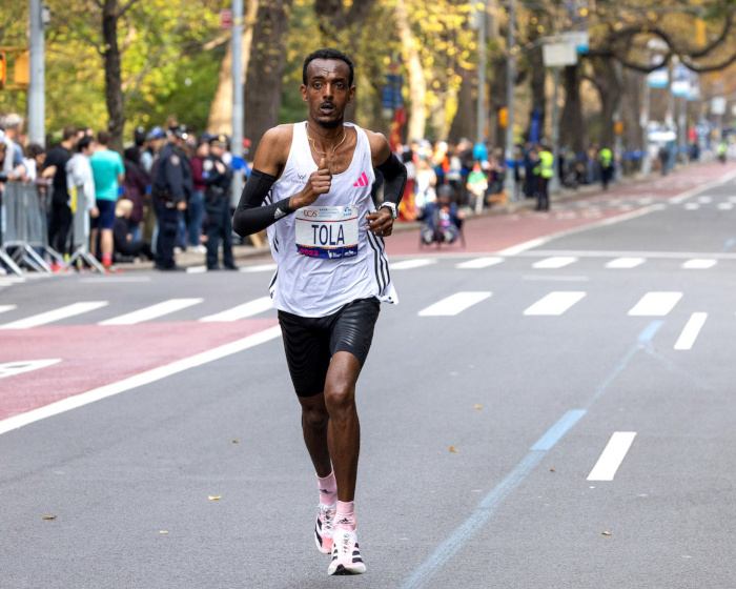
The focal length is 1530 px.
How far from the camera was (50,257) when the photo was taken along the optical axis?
2075 cm

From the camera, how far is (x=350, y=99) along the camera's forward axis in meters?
5.93

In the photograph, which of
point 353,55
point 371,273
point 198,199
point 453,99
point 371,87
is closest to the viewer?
point 371,273

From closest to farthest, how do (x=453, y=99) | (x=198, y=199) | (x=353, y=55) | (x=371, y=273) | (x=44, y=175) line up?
(x=371, y=273), (x=44, y=175), (x=198, y=199), (x=353, y=55), (x=453, y=99)

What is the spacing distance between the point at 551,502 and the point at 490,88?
5189cm

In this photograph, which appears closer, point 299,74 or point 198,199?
point 198,199

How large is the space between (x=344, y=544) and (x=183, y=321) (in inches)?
380

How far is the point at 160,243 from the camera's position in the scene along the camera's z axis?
21.1 metres

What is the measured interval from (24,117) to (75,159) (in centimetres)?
3267

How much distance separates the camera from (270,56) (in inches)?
1160

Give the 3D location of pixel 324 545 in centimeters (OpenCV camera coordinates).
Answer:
(-17, 99, 605)

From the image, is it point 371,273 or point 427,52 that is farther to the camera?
point 427,52

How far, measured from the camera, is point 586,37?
159 feet

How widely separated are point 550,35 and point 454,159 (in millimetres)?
21650

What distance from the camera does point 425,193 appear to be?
2553cm

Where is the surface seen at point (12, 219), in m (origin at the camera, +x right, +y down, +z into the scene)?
(-4.54, -0.96, 19.53)

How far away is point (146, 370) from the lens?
11.8 m

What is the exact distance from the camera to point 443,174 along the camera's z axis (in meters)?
32.2

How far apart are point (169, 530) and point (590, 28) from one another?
50.9 meters

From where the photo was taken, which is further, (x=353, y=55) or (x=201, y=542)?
(x=353, y=55)

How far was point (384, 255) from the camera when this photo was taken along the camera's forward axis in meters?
6.18

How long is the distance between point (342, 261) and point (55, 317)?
1036 centimetres

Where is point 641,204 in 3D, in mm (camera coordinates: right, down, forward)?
(8559, -2809, 47844)
